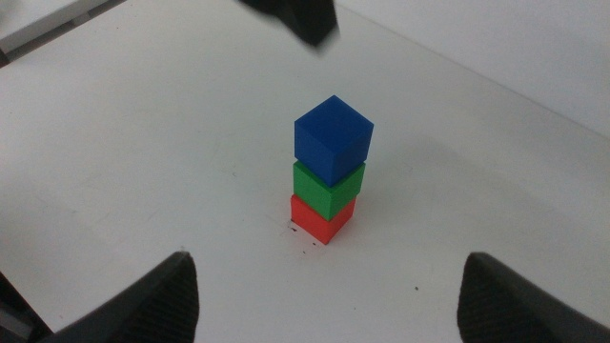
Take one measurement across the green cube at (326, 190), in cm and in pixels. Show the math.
Physical size: about 6.5 cm
Edge pixels: (294, 190), (359, 191)
Apparent size = sqrt((359 - 294)^2 + (191 - 190)^2) = 65 px
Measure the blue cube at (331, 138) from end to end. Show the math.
Physical size: about 6.8 cm
Edge pixels: (305, 114), (360, 164)
Apparent size = sqrt((360 - 305)^2 + (164 - 114)^2) = 74 px
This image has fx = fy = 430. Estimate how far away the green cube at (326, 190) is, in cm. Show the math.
Distance = focal length * physical size / apparent size = 430 * 6.5 / 65 = 43.0 cm
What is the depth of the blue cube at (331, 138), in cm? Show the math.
Distance = focal length * physical size / apparent size = 430 * 6.8 / 74 = 39.5 cm
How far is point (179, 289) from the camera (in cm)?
10.3
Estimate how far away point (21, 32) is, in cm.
66.3
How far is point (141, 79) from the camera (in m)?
0.608
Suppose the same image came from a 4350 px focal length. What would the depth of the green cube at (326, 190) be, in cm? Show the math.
Distance = focal length * physical size / apparent size = 4350 * 6.5 / 65 = 435.0 cm
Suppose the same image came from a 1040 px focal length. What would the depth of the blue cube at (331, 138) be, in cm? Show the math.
Distance = focal length * physical size / apparent size = 1040 * 6.8 / 74 = 95.6 cm
